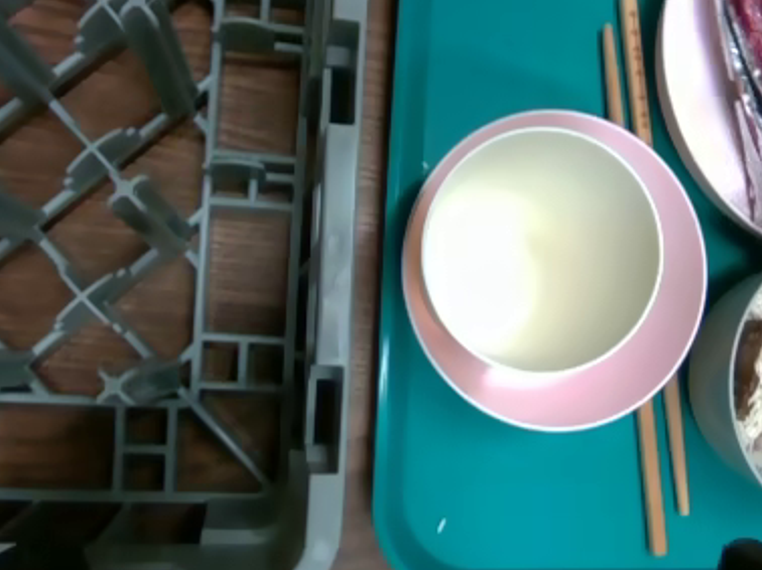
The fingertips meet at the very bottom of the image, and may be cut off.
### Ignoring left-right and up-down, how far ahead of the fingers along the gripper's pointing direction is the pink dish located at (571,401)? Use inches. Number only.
5.6

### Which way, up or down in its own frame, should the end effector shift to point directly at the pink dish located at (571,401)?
down

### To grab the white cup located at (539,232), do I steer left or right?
right

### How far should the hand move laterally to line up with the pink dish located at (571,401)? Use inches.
right by 2.5

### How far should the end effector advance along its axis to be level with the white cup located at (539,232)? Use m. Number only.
0.182

